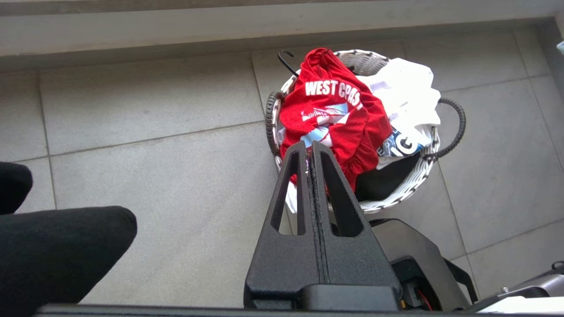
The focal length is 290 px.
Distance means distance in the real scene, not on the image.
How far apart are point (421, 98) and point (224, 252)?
0.648 metres

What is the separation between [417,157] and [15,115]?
1.012 metres

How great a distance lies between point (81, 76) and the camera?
2.581 feet

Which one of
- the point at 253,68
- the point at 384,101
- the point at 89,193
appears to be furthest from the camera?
the point at 253,68

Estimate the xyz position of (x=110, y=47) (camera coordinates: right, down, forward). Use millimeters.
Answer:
(-434, -294, 722)

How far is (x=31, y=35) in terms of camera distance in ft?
2.054

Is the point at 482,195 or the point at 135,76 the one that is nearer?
the point at 135,76

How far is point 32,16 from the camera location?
574 millimetres

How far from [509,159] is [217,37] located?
3.953ft

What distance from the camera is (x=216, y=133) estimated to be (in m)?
0.873

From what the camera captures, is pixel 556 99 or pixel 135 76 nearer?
pixel 135 76

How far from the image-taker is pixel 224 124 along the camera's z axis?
2.884ft

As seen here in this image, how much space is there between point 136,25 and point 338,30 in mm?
590

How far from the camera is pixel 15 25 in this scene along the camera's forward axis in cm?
58.7

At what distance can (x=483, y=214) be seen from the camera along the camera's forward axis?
3.586ft

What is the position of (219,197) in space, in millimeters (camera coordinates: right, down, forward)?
(-182, 103, 848)

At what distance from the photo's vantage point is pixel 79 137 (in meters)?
0.769

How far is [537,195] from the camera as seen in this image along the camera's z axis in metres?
1.172

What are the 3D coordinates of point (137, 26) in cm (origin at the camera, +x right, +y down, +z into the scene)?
(-33.9, -32.4, 67.3)

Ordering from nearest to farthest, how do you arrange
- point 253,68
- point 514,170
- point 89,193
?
point 89,193 < point 253,68 < point 514,170

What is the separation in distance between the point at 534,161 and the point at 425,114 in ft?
3.102

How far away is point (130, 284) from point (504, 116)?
1.449 meters
